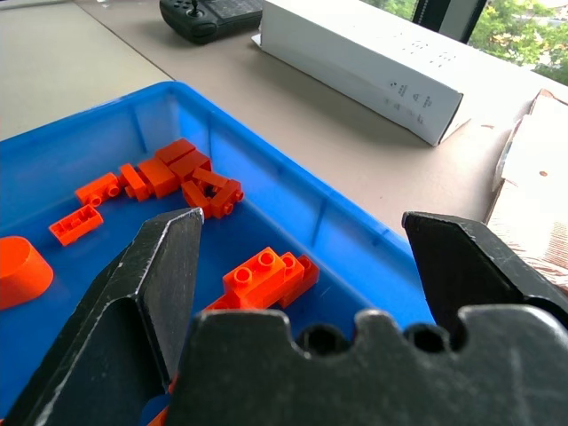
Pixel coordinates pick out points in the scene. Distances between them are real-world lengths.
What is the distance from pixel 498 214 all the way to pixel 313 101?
20.4cm

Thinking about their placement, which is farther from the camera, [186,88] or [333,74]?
[333,74]

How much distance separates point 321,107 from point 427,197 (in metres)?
0.143

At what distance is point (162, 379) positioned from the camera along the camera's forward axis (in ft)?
0.223

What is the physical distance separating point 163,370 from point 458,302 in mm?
62

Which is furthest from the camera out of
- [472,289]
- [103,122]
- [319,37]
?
[319,37]

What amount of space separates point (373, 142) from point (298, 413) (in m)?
0.311

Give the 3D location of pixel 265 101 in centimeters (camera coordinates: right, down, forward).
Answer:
(-1.4, -11.4, 35.9)

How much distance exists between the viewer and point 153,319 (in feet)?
0.204

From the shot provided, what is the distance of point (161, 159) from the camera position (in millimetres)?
262

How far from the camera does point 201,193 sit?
246 mm

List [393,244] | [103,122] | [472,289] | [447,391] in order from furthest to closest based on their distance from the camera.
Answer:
[103,122], [393,244], [472,289], [447,391]

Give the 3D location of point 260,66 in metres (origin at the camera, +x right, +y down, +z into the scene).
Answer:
(-0.022, -0.170, 0.405)

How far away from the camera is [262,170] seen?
0.742 feet

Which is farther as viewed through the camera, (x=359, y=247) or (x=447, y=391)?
(x=359, y=247)

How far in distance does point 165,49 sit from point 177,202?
0.844 feet

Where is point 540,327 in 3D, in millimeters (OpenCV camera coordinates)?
(40, 18, 53)

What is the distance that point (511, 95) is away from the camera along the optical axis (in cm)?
40.0

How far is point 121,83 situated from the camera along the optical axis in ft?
1.199

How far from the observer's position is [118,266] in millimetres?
65

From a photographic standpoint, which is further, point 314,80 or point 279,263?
point 314,80

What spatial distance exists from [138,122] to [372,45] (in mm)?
221

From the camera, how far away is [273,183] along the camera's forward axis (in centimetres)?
22.4
